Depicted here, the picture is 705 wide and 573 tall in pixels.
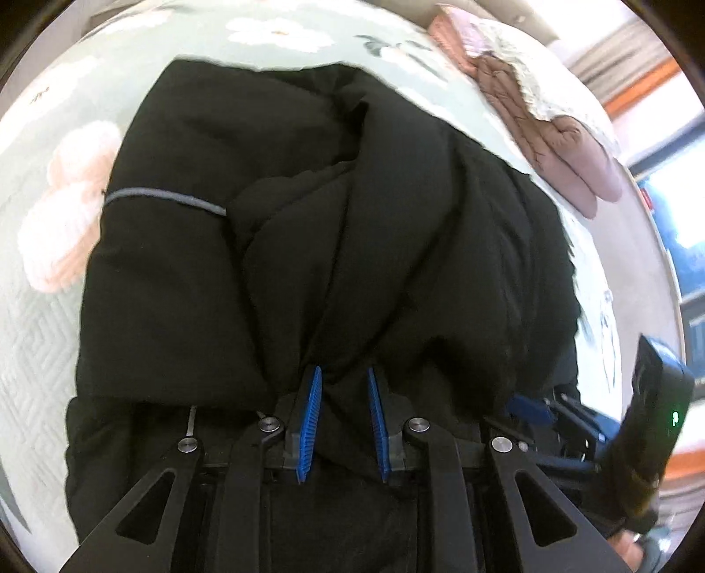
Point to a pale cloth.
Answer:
(551,115)

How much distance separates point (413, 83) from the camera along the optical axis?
388mm

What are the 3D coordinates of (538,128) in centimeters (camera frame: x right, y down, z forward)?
(53.2, -47.6, 50.4)

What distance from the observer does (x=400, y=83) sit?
1.185ft

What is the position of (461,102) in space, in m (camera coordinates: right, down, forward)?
(0.268, -0.462, 0.470)

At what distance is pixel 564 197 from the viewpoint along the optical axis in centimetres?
63.2

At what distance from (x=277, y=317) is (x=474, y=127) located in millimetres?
568

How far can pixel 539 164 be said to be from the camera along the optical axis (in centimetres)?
53.0

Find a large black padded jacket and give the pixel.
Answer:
(309,229)

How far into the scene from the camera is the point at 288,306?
11.3 centimetres

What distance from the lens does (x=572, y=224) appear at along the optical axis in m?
0.59

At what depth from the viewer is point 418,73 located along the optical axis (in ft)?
1.41

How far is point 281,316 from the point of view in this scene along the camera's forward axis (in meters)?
0.11

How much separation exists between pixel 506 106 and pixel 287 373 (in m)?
0.94
